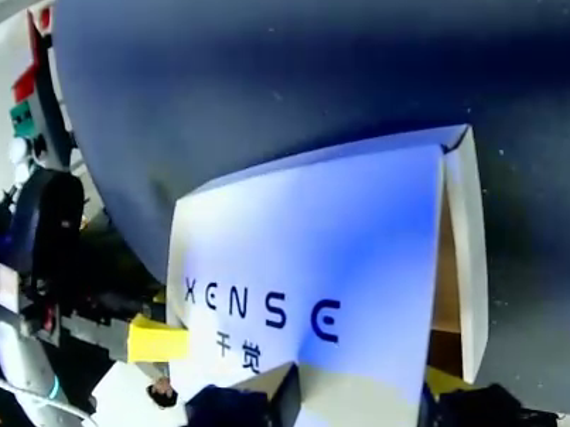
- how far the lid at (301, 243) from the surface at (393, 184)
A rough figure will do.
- 0.04 m.
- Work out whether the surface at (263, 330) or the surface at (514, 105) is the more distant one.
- The surface at (263, 330).
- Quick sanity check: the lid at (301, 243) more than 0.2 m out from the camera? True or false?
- False.
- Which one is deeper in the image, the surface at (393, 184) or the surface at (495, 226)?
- The surface at (495, 226).
